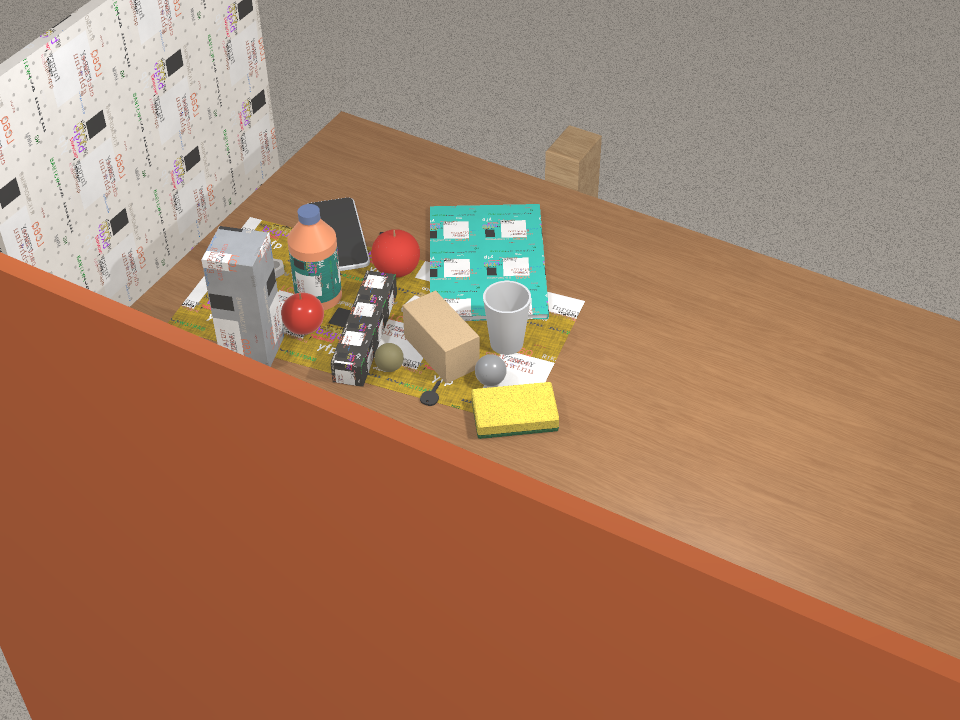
1. Taking depth into account, what's the distance between the cup at (x=506, y=315) and the box at (x=244, y=293)?
1: 0.2 metres
2: 0.3 metres
3: 0.1 metres
2
2. Measure the sponge at (x=515, y=410) to point (x=488, y=649), straight line.
1: 0.3 metres
2: 0.4 metres
3: 0.5 metres
3
3. Please tell me the depth of the cup at (x=506, y=315) as seen from the camera.
1: 1.9 metres
2: 3.8 metres
3: 15.4 metres
4: 7.7 metres
1
4. i need the depth for the sponge at (x=515, y=410)
1: 3.0 metres
2: 7.5 metres
3: 4.7 metres
4: 1.9 metres
4
